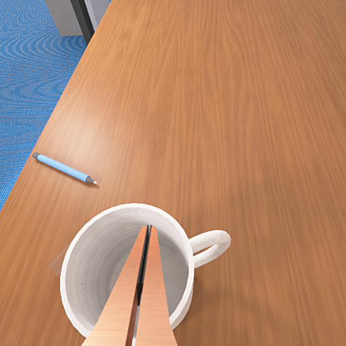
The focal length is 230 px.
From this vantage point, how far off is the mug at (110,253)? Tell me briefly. Depth: 0.7ft.
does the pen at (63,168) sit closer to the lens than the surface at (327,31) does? Yes.
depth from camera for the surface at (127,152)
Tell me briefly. Depth: 1.0ft.
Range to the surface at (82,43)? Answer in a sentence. Its depth is about 7.4ft.
